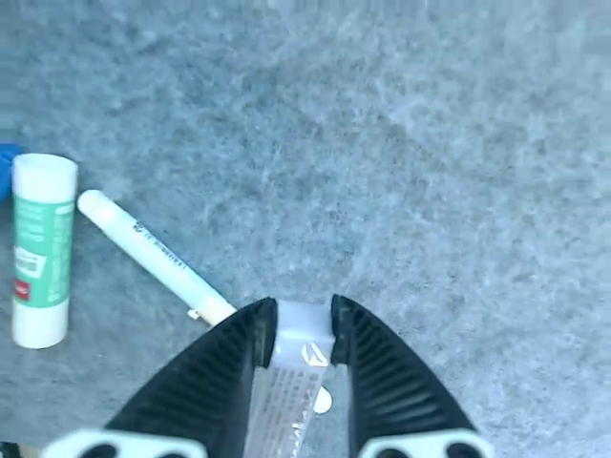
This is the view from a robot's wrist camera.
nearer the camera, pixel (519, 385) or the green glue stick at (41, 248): The green glue stick at (41, 248).
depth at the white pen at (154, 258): 6.9 inches.
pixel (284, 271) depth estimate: 7.2 inches.
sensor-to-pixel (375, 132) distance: 6.3 inches.
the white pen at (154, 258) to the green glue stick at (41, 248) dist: 1.6 inches.
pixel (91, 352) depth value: 8.0 inches.
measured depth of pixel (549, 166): 6.5 inches.
